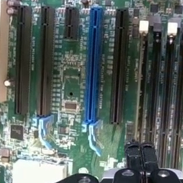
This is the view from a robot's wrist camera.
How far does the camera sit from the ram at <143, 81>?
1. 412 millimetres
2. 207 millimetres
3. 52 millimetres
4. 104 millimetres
2. 207 millimetres
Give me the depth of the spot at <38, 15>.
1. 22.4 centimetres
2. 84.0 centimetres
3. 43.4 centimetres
1. 22.4 centimetres
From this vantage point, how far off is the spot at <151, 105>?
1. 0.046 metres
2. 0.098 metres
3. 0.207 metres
3. 0.207 metres
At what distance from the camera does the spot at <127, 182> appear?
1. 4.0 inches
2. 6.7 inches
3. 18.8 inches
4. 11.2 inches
1. 4.0 inches
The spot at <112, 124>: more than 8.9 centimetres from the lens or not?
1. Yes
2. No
1. Yes
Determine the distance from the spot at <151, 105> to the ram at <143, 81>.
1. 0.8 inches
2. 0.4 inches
1. 0.8 inches
